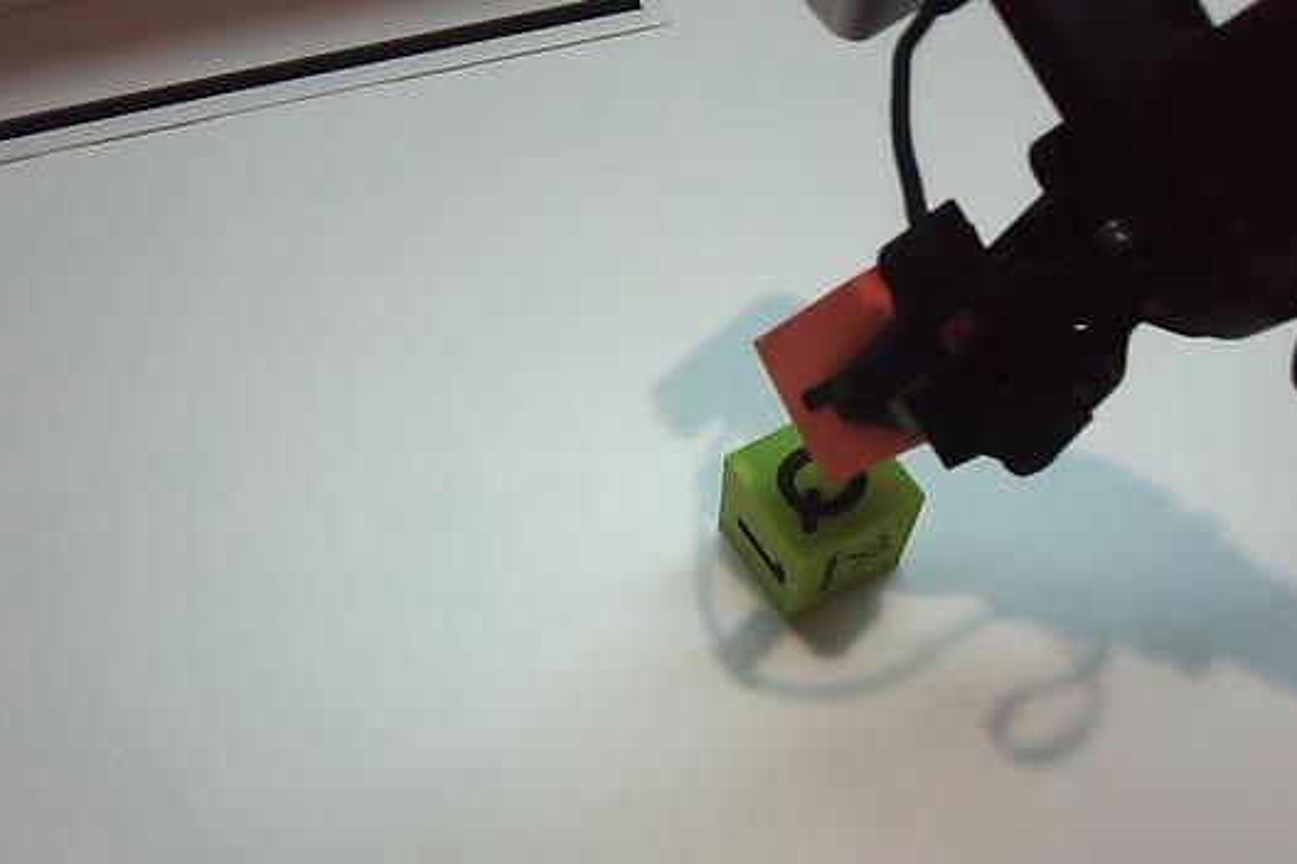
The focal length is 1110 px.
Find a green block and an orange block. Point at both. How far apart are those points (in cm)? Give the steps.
Green block: pixel (810, 532), depth: about 38.1 cm
Orange block: pixel (820, 336), depth: about 32.8 cm
Gap in the image plane: about 5.8 cm
Depth gap = 38.1 - 32.8 = 5.3 cm
Total distance = sqrt(gap in the image plane^2 + depth gap^2) = sqrt(5.8^2 + 5.3^2) = 7.9 cm
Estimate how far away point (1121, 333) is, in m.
0.244
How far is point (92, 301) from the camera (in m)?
0.495
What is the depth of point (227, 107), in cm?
55.3
